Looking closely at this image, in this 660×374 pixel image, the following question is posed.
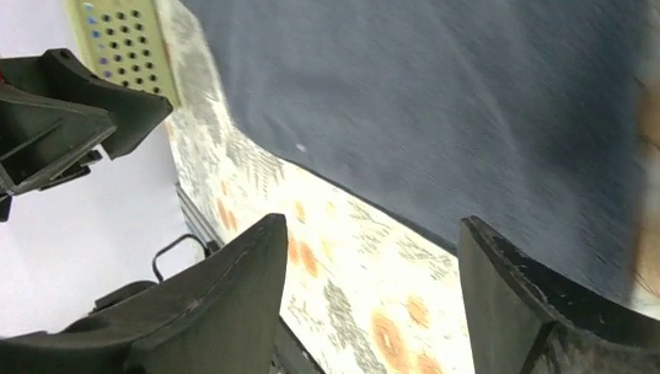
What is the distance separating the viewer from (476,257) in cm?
11.8

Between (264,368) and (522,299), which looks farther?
(264,368)

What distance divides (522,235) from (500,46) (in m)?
0.07

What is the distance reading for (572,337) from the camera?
0.203 ft

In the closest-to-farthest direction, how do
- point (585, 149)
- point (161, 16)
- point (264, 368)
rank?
point (264, 368) < point (585, 149) < point (161, 16)

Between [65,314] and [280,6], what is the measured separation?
0.77m

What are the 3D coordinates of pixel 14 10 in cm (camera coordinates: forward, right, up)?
(74.0, -42.5, 23.9)

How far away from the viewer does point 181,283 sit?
9.6cm

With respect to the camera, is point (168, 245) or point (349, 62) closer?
point (349, 62)

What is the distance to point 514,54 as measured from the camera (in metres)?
0.16

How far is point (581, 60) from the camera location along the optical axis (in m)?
0.14

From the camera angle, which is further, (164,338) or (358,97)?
(358,97)

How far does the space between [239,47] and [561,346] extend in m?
0.34

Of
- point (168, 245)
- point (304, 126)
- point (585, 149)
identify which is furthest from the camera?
point (168, 245)

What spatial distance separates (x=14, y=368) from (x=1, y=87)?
1.250ft

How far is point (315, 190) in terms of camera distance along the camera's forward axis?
1.132ft

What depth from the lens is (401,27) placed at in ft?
0.67

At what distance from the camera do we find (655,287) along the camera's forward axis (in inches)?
5.46

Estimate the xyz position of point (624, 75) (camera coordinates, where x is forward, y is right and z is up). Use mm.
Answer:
(126, 74, 28)

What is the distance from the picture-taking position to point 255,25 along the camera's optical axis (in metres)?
0.33

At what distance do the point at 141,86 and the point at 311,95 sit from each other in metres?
0.40

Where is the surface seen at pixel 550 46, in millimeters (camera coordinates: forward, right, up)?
(144, 62, 40)
